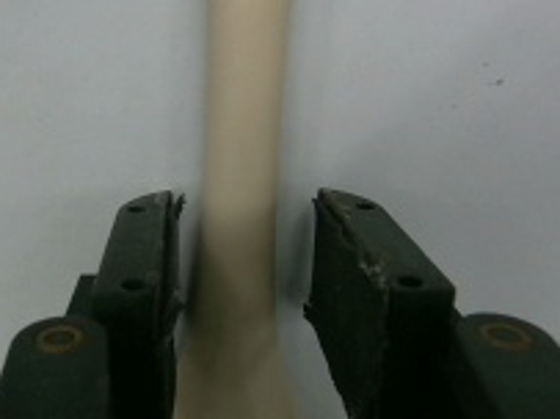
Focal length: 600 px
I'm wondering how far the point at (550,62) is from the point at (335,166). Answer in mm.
51 mm
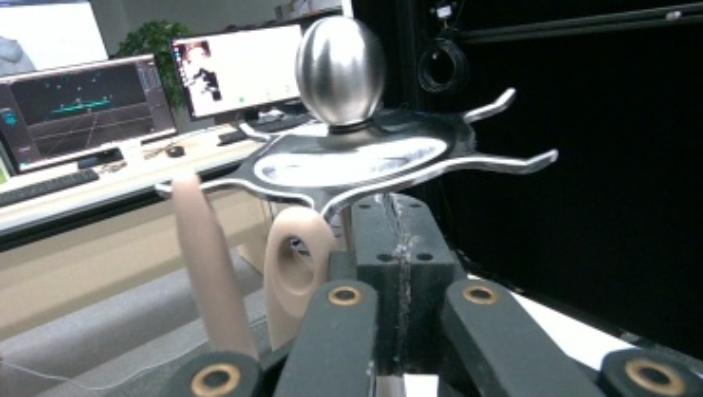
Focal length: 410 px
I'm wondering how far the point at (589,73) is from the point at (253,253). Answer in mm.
1651 mm
